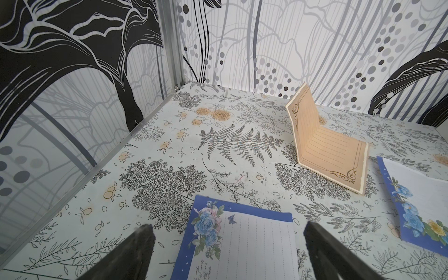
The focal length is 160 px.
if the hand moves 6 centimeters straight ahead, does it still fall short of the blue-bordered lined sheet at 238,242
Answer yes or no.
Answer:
No
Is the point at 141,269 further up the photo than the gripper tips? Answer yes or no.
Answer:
No
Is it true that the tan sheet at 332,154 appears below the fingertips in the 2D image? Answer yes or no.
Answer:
No
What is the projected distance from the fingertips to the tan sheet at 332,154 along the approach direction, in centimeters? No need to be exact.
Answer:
Approximately 18 centimeters
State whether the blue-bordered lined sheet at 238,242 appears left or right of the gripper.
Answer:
Right
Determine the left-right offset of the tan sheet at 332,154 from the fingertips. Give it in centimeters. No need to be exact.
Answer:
Right 19 centimeters
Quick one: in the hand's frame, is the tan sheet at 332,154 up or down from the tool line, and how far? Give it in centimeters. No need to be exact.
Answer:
Down 6 centimeters
